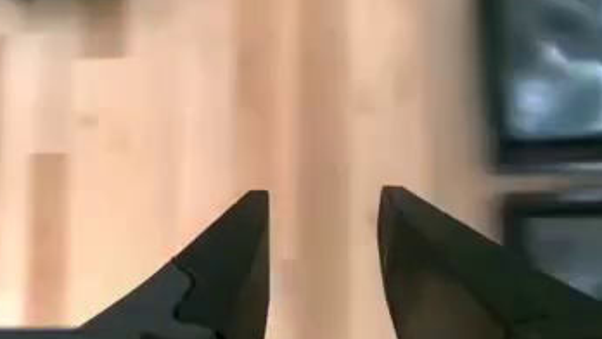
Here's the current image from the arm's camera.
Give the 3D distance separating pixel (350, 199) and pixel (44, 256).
approx. 249 millimeters
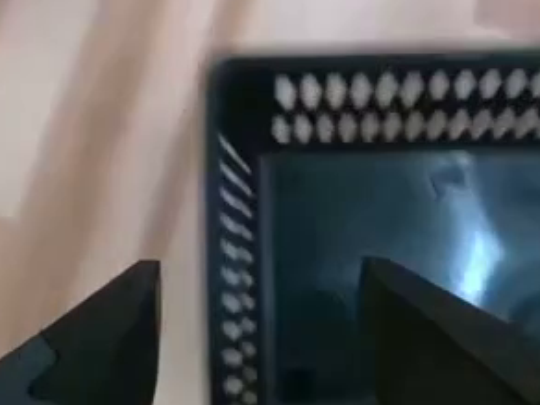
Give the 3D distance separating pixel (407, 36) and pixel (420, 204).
approx. 63 millimeters
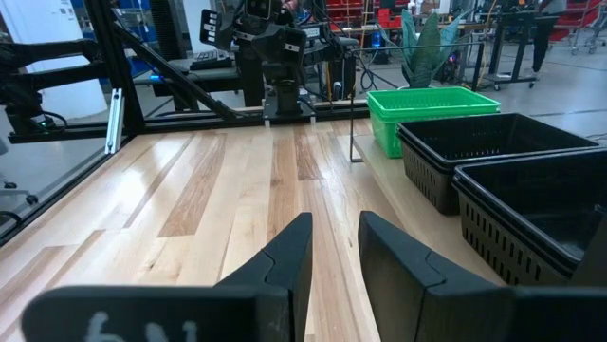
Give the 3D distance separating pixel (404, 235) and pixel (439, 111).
approx. 362 millimeters
